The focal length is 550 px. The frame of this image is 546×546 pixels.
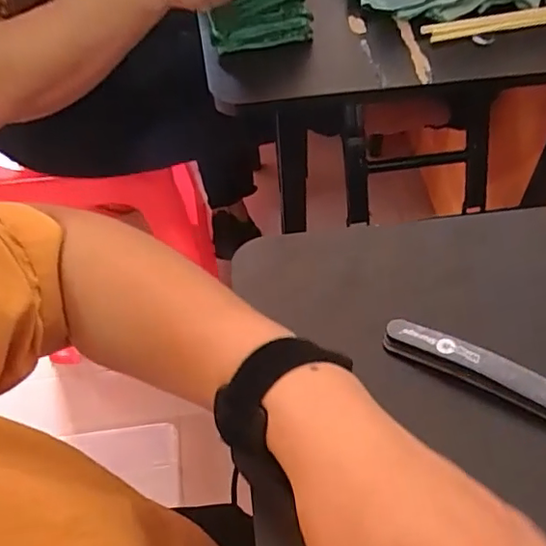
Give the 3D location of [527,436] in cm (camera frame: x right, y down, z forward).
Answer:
(17.7, 11.4, 35.5)

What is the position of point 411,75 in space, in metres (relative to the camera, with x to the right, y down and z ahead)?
(0.142, -0.192, 0.574)

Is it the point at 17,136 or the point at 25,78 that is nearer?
the point at 25,78

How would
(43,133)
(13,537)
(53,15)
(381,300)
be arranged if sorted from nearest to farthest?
1. (13,537)
2. (381,300)
3. (53,15)
4. (43,133)

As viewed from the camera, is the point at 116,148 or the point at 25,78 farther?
the point at 116,148

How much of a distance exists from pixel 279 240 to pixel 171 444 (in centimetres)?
62.8

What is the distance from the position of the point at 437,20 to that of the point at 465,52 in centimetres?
4.7

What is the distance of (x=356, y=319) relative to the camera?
45.6 centimetres

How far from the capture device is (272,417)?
23.1 cm

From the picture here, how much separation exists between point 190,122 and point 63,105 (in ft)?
0.606

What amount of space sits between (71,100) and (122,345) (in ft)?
1.301

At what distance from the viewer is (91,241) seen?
0.329 metres

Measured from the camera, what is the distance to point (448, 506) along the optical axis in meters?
0.191

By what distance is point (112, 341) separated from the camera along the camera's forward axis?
0.322 meters

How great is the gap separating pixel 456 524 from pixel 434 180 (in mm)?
620

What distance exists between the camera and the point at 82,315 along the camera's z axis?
0.321m

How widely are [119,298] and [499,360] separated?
0.794 ft

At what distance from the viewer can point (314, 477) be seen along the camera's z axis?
0.694 feet

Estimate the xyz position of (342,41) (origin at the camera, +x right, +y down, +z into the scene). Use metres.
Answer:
(0.079, -0.238, 0.621)

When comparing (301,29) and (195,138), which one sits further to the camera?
(195,138)

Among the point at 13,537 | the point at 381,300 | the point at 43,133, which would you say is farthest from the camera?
the point at 43,133

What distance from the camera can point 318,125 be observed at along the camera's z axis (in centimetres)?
95.3

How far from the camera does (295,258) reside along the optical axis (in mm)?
460
